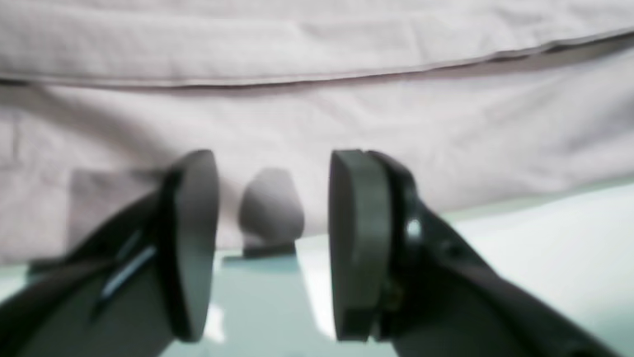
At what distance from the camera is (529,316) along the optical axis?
0.064 meters

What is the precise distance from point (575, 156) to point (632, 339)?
7.7cm

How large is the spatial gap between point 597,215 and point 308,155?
124 millimetres

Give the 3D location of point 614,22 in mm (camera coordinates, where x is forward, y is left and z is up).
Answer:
(216, -133, 69)

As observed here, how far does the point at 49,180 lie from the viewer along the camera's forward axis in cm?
16.7

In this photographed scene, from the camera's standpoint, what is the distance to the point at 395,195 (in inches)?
3.47

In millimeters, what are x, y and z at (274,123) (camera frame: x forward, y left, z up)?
(187, 18, 22)

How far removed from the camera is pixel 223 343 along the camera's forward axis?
0.159m

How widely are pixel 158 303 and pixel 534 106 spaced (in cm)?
17.7

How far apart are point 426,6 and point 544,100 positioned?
0.066 meters

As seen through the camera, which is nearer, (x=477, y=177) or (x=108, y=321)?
(x=108, y=321)

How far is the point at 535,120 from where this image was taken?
19.7 centimetres

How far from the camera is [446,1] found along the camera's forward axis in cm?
21.3

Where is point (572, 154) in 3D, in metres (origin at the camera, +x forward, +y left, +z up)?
(0.198, -0.107, 0.010)

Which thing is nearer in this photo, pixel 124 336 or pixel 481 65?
pixel 124 336

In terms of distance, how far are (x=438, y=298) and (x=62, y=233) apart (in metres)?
0.143

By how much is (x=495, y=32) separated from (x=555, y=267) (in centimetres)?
10.5

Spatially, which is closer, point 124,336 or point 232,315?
point 124,336

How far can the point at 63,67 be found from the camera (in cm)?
17.1

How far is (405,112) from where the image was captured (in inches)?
7.74

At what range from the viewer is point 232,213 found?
0.173 meters
